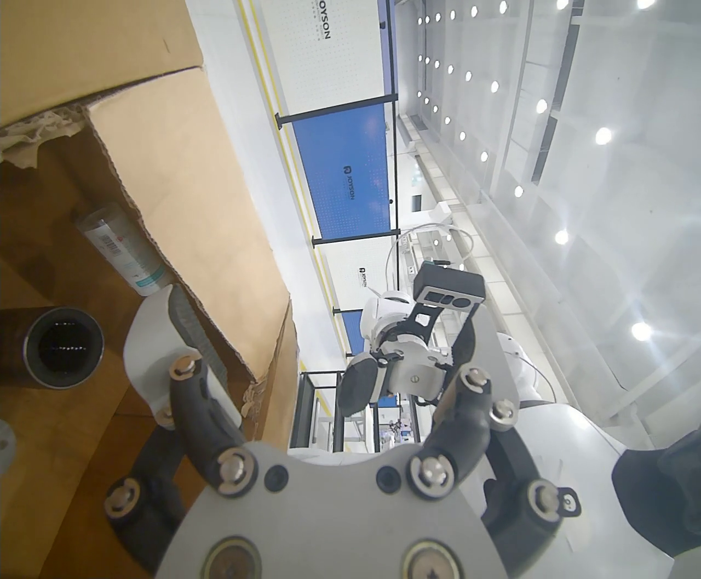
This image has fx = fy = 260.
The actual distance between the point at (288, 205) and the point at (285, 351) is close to 2.85 m.
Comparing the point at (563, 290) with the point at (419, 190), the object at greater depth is the point at (419, 190).
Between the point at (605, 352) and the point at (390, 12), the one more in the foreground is the point at (390, 12).
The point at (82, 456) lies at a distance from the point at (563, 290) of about 5.84 m.
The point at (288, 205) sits 2.91 m from the camera.
